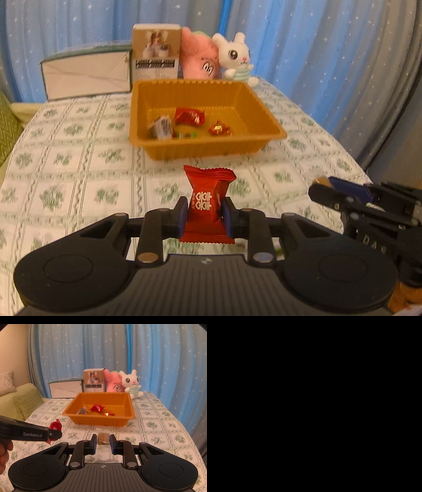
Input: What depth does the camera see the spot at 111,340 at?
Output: 0.655 m
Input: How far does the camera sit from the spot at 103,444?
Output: 0.124 m
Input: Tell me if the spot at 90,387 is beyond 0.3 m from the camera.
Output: yep
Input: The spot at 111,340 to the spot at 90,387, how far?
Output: 0.480 m
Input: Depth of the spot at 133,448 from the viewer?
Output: 0.085 m
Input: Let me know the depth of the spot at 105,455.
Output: 0.262 m
